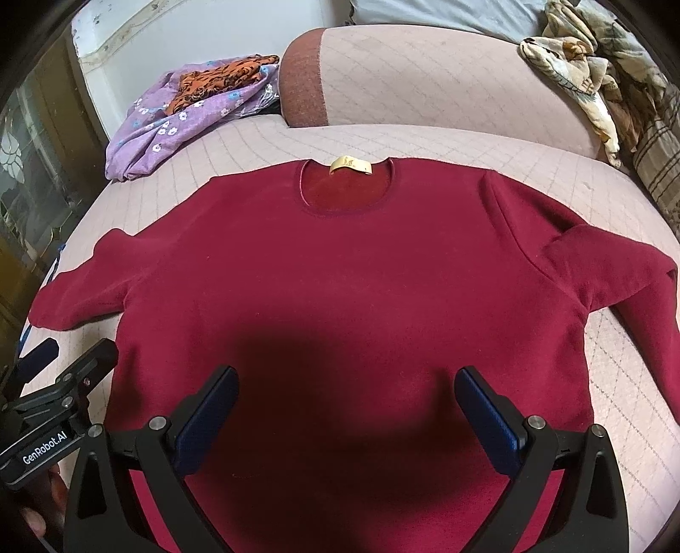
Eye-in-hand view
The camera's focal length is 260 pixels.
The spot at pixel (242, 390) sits 137 mm from the camera.
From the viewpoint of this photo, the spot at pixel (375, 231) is 205 mm away.
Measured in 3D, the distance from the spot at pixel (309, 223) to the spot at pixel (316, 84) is 352 mm.
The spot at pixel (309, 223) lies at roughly 218 mm from the camera.
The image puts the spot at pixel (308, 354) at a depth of 149 mm.
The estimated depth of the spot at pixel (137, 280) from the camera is 181 mm.
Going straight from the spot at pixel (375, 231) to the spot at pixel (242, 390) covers 152 mm.
